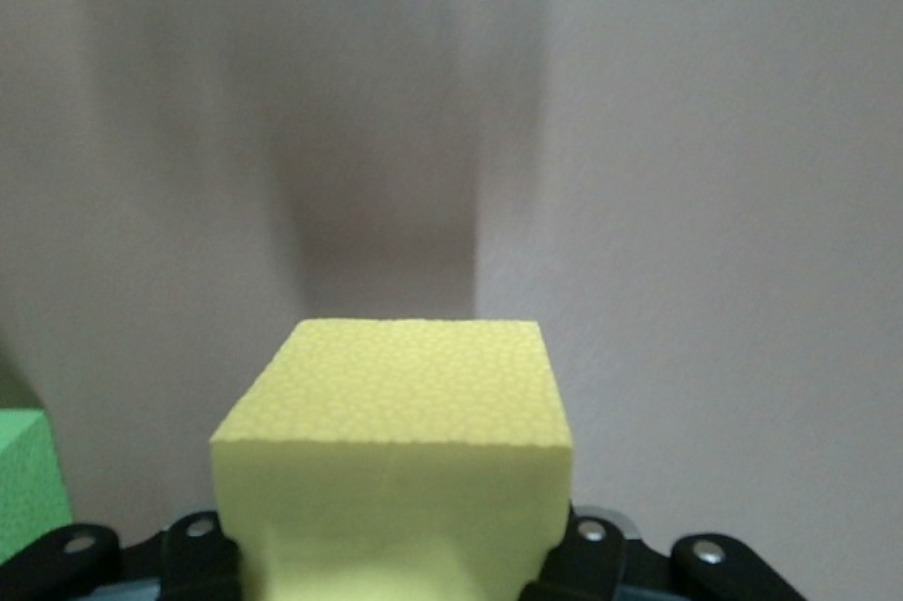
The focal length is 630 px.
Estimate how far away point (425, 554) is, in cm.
10.5
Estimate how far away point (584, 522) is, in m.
0.119
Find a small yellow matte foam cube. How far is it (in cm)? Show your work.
Location: (393, 459)
Edges: (214, 477), (569, 477)
Apparent size = 569 − 214 = 355 px
True size ≈ 5.9 cm
Distance = focal length × true size / apparent size = 630 × 5.9 / 355 = 10.5 cm
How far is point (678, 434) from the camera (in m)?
0.247
